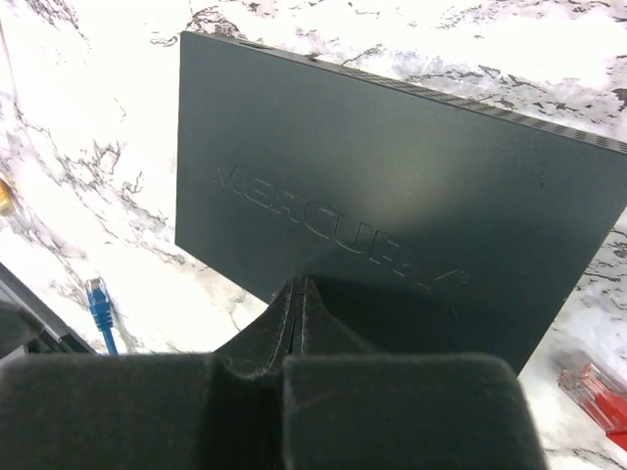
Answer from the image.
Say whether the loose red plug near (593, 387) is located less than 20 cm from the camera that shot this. yes
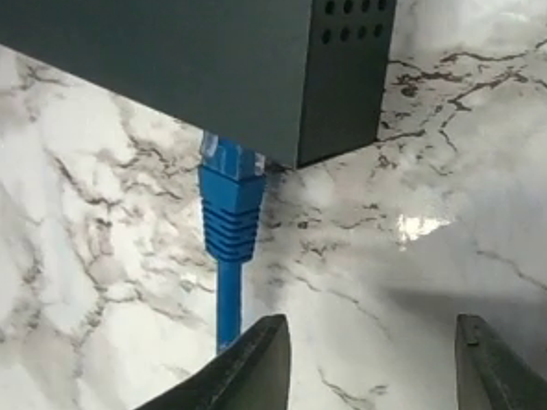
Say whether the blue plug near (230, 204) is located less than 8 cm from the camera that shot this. no
